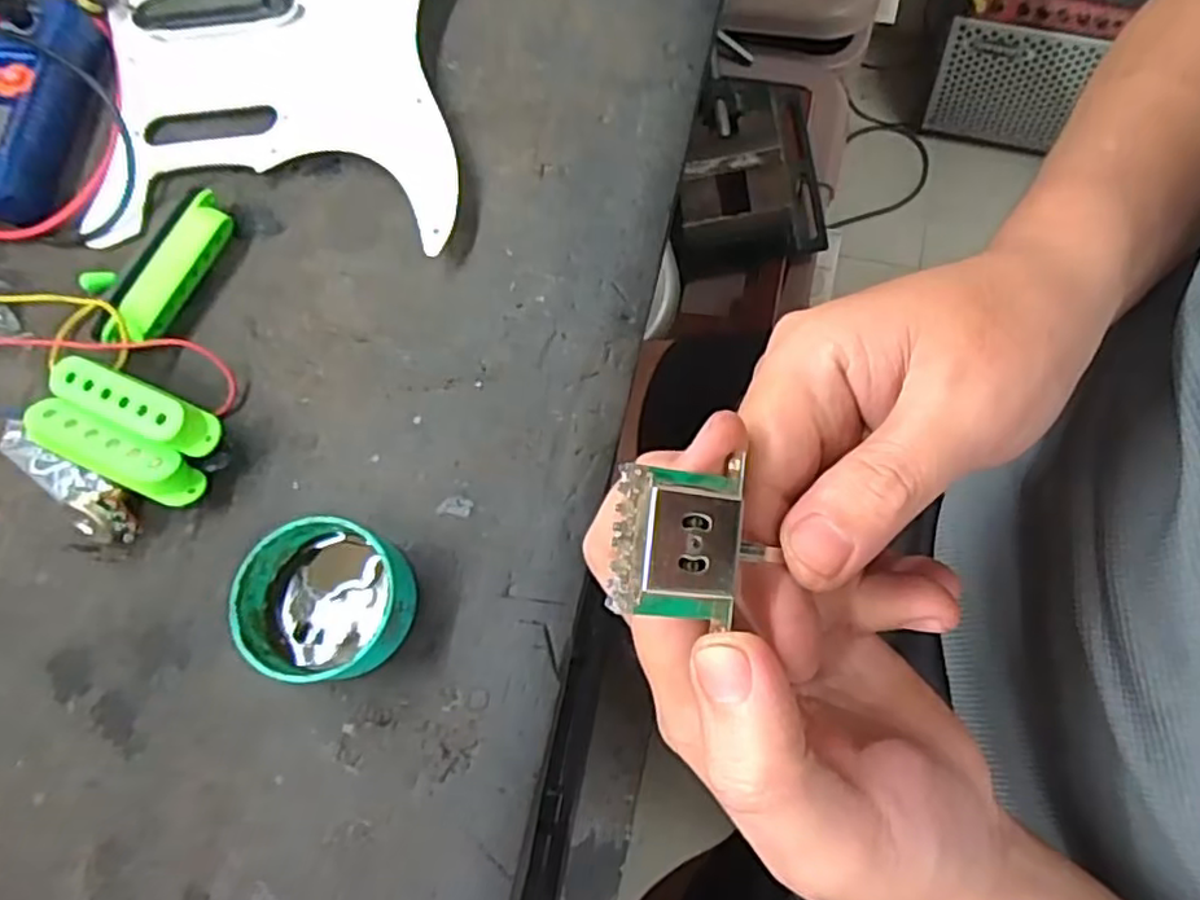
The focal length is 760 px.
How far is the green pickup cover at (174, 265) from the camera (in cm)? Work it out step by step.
Opposite edges: (214, 194), (114, 334)
True span ≈ 7.6 cm
Span in pixels = √((214 − 114)² + (334 − 194)²) = 172 px
Depth = focal length × true span ÷ span in pixels = 760 × 7.6 ÷ 172 = 33.6 cm
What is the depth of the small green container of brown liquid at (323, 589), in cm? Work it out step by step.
Opposite edges: (228, 600), (418, 600)
True span ≈ 7.5 cm
Span in pixels = 418 − 228 = 190 px
Depth = focal length × true span ÷ span in pixels = 760 × 7.5 ÷ 190 = 30.0 cm
